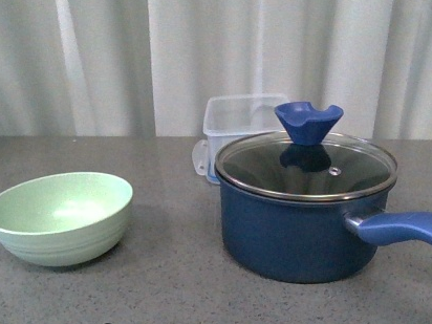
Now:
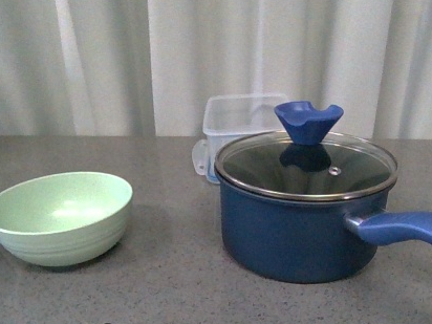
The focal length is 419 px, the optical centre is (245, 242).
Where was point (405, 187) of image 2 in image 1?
[404, 187]
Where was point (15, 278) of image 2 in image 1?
[15, 278]
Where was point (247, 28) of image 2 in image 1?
[248, 29]
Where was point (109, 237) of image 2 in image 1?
[109, 237]
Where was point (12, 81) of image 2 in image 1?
[12, 81]
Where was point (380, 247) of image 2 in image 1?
[379, 248]
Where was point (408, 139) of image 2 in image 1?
[408, 140]
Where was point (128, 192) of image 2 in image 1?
[128, 192]
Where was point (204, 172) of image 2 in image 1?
[205, 172]
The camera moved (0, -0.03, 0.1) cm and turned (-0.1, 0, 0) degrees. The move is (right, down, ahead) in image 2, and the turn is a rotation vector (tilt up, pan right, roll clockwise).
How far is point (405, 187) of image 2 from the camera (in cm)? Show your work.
Same point in image 1: (404, 187)
Lens distortion: small
With the camera's turn undone = (404, 187) rotated by (0.1, 0, 0) degrees = (404, 186)
Shift in x = 404 − 405 = -1 px, too small to triangulate
Depth ≈ 56.5 cm
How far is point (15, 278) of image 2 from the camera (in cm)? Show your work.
Same point in image 1: (15, 278)
Lens distortion: small
With the camera's turn undone = (15, 278) rotated by (0.1, 0, 0) degrees = (15, 277)
Shift in y = 277 − 278 = -1 px, too small to triangulate
Depth ≈ 38.4 cm
